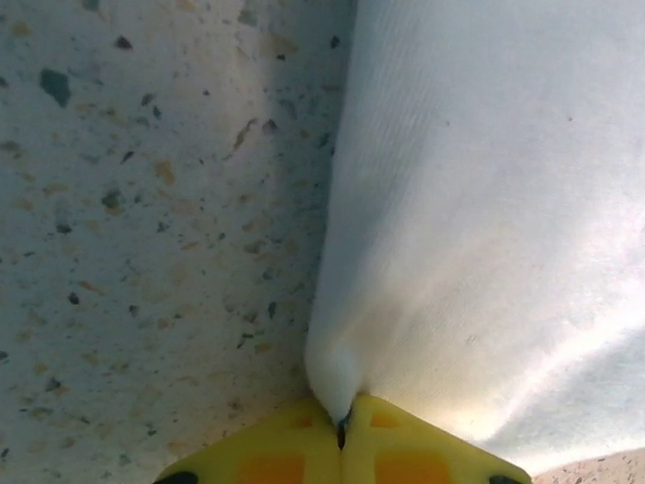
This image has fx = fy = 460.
closer to camera: the point at (13,258) or the point at (545,68)?
The point at (13,258).
Compute the depth of the point at (305,458) in camera coordinates.
6.8cm.
Is the point at (400,445) nearer to the camera than the point at (474,374), or the other way round?
The point at (400,445).
